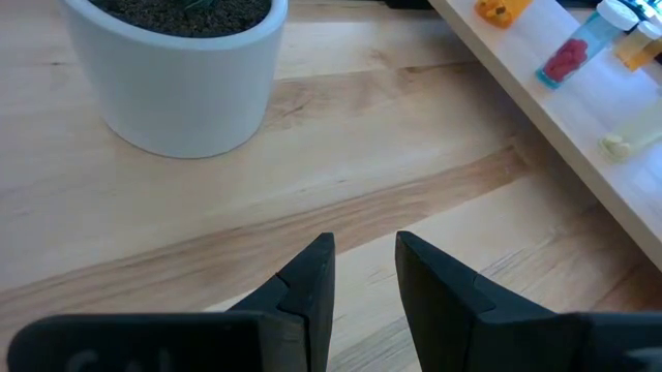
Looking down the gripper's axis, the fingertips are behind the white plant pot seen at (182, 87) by 4.6 cm.
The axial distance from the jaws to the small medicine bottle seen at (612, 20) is 15.1 cm.
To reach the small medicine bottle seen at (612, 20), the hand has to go right.
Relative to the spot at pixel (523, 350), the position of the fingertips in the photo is higher.
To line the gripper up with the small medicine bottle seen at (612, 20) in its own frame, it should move 17.5 cm right and 8.6 cm up.
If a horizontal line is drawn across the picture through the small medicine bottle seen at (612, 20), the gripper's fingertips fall below it.
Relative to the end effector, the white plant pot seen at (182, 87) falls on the left.
